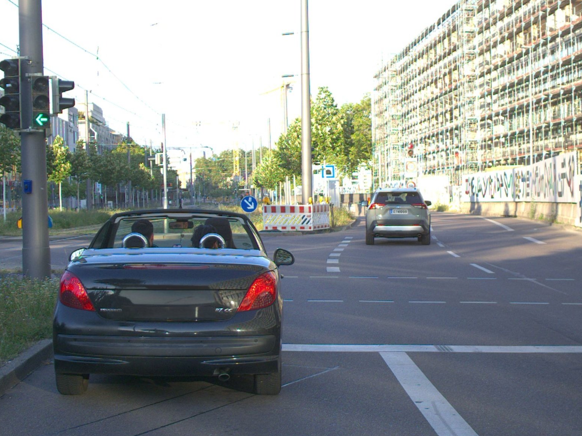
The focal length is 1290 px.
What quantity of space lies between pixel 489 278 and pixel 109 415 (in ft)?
49.6

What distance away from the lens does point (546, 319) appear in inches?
613

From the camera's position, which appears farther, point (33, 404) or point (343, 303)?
point (343, 303)

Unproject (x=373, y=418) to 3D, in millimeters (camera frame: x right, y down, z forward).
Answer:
(565, 1357, 8800)

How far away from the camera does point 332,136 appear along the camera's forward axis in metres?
52.8

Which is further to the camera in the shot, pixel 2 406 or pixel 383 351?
pixel 383 351

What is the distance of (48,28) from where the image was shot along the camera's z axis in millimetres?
19990

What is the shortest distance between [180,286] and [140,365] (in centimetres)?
62

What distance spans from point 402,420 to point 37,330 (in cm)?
470

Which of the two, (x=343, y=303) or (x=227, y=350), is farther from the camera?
(x=343, y=303)

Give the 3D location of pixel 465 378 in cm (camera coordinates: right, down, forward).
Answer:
(143, 131, 1066)

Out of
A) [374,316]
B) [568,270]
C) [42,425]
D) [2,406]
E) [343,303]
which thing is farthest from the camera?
[568,270]

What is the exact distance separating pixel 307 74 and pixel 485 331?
3512 centimetres

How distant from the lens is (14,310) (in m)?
13.6

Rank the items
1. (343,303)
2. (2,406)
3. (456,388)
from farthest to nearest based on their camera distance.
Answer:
1. (343,303)
2. (456,388)
3. (2,406)

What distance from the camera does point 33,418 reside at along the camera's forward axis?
8565mm

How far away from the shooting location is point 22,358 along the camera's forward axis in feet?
35.2

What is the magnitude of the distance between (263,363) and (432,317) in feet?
22.3

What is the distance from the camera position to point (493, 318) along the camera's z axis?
15.6 m

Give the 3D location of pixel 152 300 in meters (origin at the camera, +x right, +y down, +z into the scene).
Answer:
(-0.97, 0.58, 9.05)

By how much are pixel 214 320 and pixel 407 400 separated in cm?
161

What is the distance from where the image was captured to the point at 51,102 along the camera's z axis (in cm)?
1965

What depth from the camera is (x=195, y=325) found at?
30.2 feet
